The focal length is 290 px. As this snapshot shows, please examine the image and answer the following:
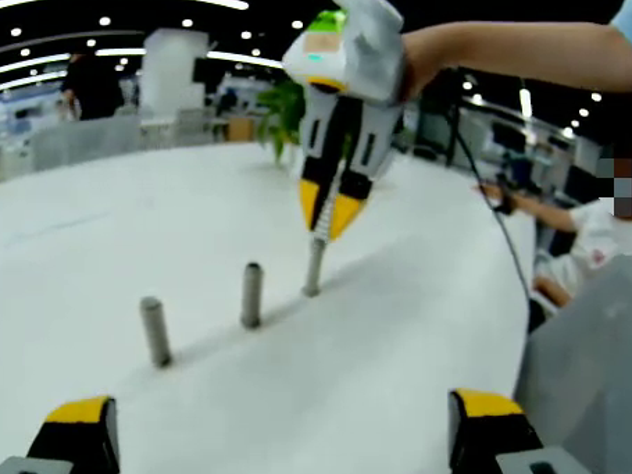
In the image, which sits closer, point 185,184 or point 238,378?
point 238,378

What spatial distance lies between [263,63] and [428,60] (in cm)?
603.7

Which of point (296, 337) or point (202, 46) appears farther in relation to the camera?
point (202, 46)

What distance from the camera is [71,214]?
0.377 metres

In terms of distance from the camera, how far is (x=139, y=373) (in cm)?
16.4

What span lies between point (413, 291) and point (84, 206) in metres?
0.554

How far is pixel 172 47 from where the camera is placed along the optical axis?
3.709m

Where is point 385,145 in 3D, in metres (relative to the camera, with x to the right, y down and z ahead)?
(0.053, -0.069, 0.212)

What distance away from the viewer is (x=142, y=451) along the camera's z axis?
11.4 centimetres

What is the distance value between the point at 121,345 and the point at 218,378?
0.281ft

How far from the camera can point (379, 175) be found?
0.747ft

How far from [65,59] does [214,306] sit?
584.9 cm

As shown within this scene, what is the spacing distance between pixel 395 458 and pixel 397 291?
20.0cm

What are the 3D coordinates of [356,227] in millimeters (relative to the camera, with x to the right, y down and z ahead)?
(66, -16, 481)

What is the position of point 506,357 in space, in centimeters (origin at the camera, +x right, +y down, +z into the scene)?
(19.9, 11.5, 23.7)

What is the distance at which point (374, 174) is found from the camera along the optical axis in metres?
0.224

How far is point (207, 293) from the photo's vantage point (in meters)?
0.264

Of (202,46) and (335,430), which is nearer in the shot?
(335,430)

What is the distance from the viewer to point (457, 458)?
6.6cm

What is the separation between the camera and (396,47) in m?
0.156

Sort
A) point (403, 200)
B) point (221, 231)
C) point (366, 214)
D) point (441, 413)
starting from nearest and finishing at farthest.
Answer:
point (441, 413) < point (221, 231) < point (366, 214) < point (403, 200)

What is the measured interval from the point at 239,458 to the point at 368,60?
24.4 centimetres

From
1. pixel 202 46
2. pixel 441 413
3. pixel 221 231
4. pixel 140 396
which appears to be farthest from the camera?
pixel 202 46
